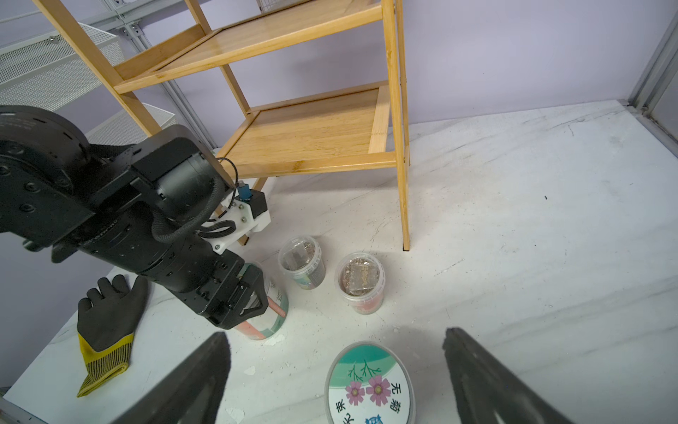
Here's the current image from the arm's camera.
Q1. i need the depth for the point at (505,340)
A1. 29.2cm

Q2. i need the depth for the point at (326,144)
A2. 35.7cm

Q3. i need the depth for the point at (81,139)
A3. 18.5cm

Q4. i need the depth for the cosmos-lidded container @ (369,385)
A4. 22.5cm

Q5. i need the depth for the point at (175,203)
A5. 19.4cm

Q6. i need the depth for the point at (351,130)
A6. 36.5cm

